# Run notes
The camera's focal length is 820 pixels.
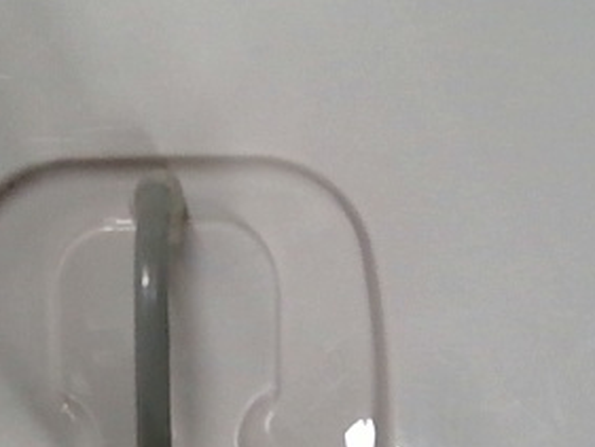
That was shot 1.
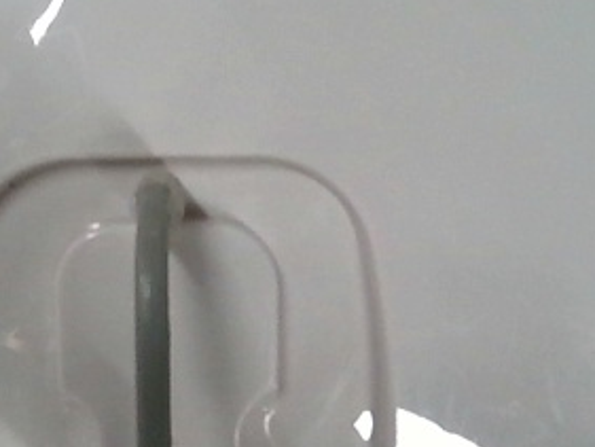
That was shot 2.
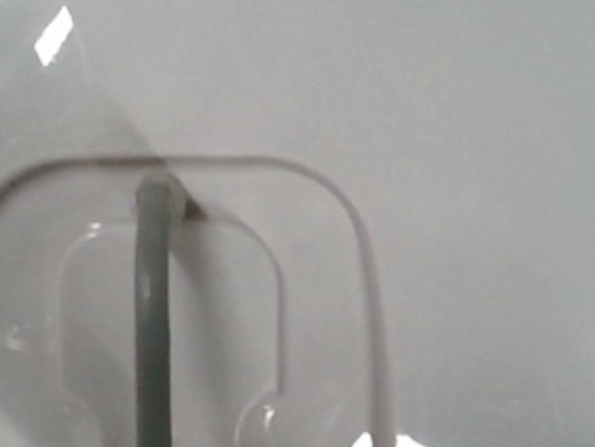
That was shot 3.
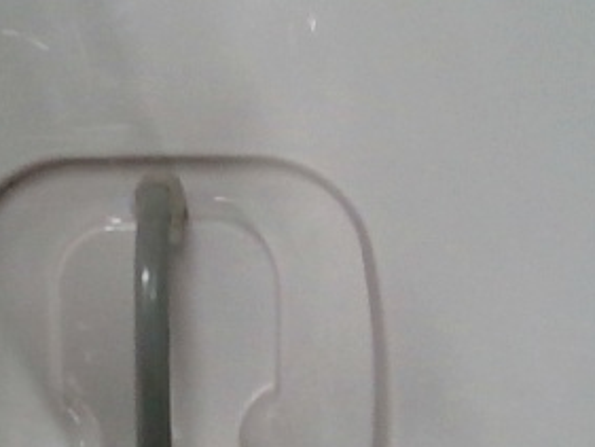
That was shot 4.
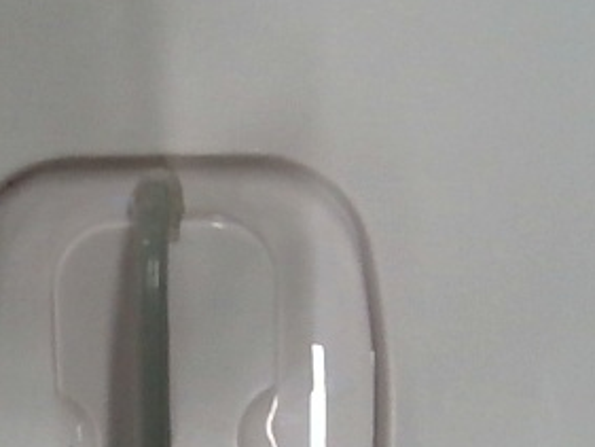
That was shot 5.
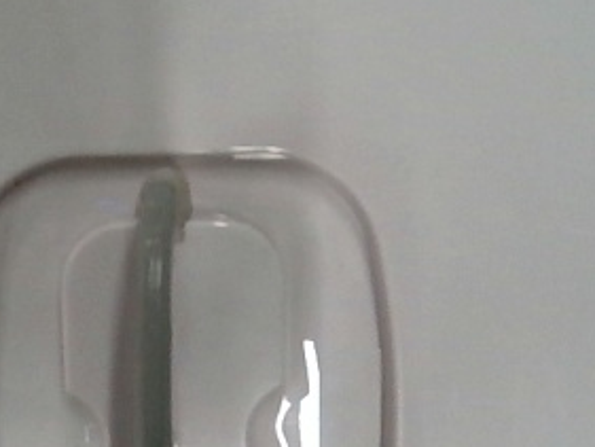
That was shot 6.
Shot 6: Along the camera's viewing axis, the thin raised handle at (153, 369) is 16.4 centimetres out.
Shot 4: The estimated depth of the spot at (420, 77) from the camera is 20.0 centimetres.
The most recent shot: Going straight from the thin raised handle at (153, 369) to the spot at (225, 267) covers 2.6 centimetres.
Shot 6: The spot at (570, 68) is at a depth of 18.2 centimetres.
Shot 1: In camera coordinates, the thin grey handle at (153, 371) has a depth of 15.3 centimetres.
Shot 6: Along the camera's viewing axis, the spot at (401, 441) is 18.3 centimetres out.
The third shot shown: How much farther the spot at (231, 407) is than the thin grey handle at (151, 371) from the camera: 3.0 centimetres.
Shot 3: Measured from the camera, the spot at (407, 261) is 16.9 centimetres away.
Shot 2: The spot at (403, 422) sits 18.0 centimetres from the camera.
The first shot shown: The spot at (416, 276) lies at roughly 18.6 centimetres from the camera.
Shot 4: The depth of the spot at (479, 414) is 21.1 centimetres.
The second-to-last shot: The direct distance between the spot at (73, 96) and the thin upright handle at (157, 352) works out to 7.0 centimetres.
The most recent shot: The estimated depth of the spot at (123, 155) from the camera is 16.8 centimetres.
